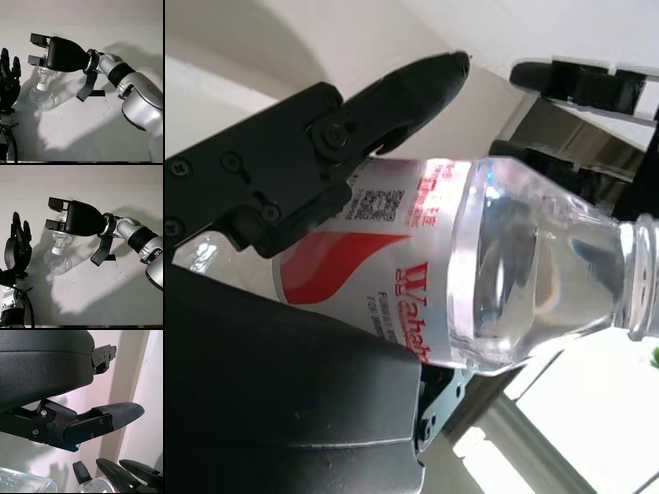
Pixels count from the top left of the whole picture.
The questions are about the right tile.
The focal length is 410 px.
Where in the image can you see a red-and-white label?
[394, 277]

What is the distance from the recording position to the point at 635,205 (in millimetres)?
221

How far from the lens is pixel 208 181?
7.4cm

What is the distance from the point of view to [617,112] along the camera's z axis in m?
0.234

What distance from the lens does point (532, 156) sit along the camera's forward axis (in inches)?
10.94

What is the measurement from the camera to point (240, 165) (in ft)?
0.257

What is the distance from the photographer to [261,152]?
0.080 meters

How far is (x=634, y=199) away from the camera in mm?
221

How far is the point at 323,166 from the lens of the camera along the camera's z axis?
8.8 cm
